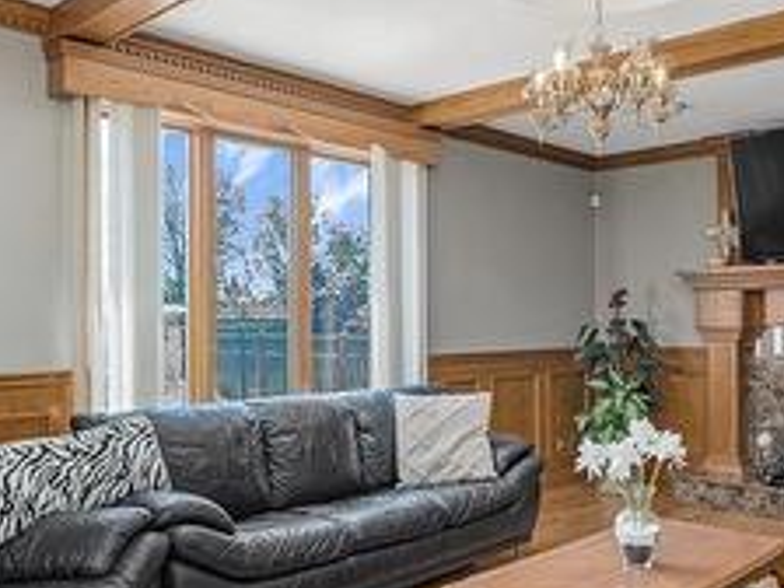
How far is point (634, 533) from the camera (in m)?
3.016
